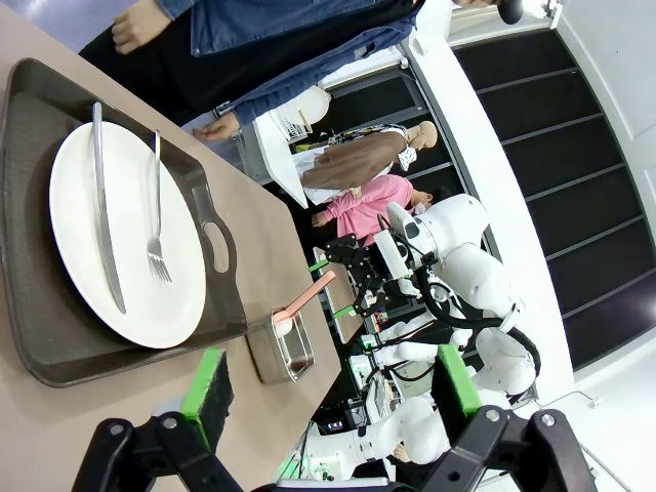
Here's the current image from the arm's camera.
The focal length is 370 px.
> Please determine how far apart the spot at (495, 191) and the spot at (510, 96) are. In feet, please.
4.8 feet.
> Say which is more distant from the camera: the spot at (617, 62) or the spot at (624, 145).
The spot at (624, 145).
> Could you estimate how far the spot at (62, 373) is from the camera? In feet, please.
0.7 feet.
